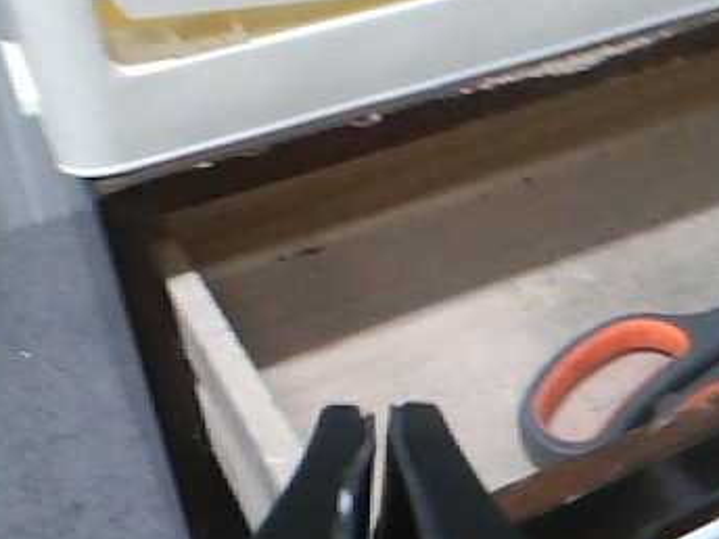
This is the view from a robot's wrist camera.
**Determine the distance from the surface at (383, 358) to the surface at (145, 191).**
~10.7 cm

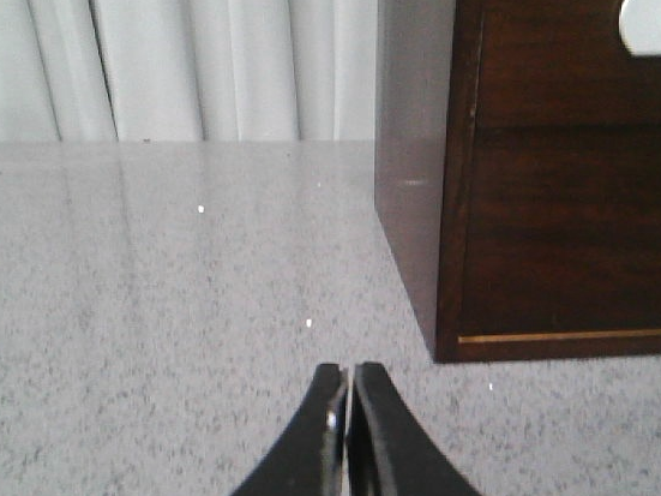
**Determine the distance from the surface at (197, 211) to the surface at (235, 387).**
~26.1 cm

